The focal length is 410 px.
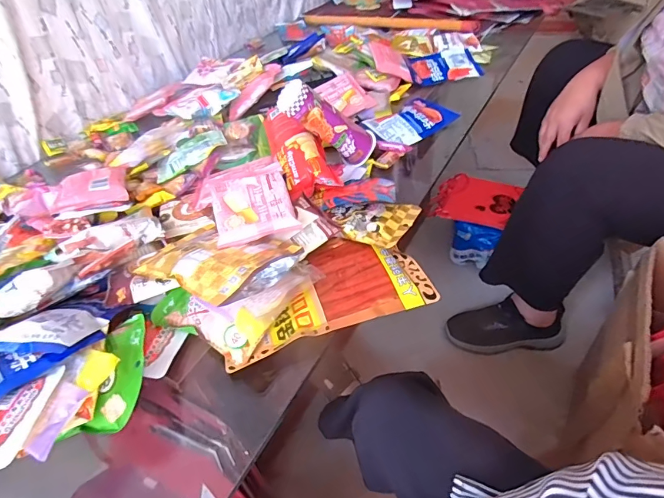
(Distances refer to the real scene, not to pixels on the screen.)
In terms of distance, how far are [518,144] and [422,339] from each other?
1.842 ft

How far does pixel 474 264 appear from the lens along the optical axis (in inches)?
42.49

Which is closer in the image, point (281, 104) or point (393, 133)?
point (281, 104)

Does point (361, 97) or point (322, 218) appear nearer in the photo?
point (322, 218)

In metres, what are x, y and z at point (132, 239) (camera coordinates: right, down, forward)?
(-0.263, -0.012, 0.545)

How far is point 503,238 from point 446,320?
26.1 cm

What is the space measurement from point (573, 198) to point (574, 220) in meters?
0.041

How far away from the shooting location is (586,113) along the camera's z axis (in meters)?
0.793

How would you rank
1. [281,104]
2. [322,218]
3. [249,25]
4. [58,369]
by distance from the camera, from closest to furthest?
[58,369], [322,218], [281,104], [249,25]

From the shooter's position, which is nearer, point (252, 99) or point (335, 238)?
point (335, 238)

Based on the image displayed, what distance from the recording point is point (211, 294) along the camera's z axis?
0.445 m

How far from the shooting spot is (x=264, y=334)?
48.8 centimetres

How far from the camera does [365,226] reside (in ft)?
1.851

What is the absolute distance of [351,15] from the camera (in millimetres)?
1269

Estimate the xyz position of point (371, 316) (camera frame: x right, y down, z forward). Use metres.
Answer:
(0.046, 0.080, 0.491)

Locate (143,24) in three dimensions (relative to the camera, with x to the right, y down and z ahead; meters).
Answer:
(-0.428, -0.511, 0.943)

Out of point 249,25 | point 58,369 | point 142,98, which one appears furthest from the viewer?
point 249,25

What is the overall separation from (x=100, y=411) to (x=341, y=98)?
2.205 feet

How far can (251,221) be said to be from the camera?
1.717 ft

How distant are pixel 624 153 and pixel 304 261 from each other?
1.697ft

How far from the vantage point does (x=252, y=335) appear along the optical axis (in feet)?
1.512

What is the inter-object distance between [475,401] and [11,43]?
1.134 metres

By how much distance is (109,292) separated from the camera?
1.720 ft
